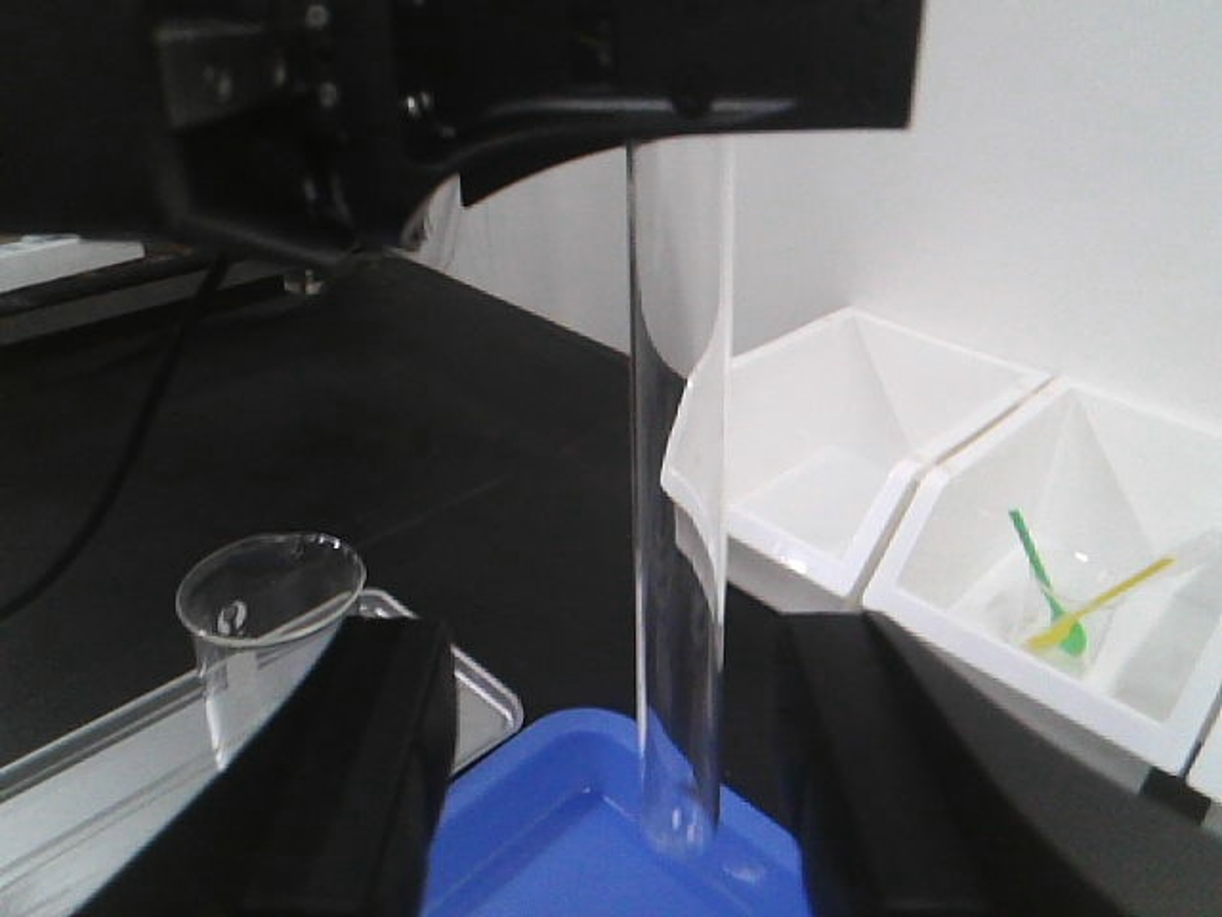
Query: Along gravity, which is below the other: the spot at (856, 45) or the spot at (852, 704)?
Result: spot at (852, 704)
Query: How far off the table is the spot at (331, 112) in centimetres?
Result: 32.5
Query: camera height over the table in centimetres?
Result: 35.5
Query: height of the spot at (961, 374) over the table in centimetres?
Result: 9.6
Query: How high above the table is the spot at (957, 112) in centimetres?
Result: 26.1
